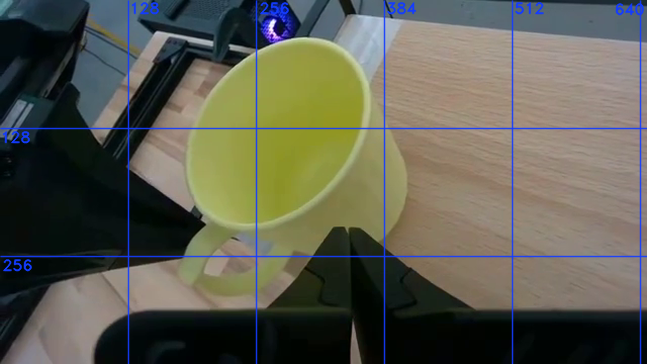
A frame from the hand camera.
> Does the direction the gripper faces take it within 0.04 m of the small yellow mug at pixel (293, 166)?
yep
